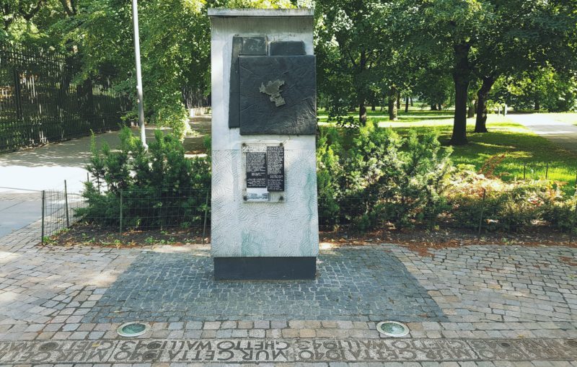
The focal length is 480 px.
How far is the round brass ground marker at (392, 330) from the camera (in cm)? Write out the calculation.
Edge pixels: (376, 329), (409, 329)
Physical span parallel to the image plane: about 38.5 cm
Apparent span = 409 - 376 = 33 px
Distance from the camera = focal length * physical span / apparent span = 480 * 38.5 / 33 = 560.0 cm
